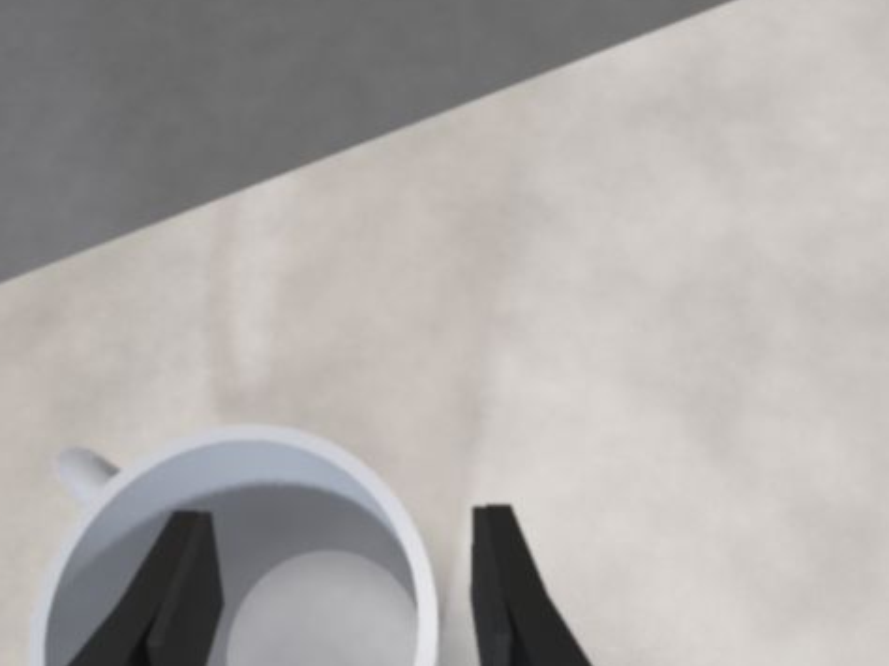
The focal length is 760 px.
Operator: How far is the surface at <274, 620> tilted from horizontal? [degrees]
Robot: ~0 deg
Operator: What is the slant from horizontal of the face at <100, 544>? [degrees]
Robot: ~88 deg
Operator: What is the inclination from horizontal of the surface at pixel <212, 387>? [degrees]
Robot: ~0 deg
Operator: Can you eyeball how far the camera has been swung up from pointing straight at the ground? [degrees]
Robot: ~26 deg
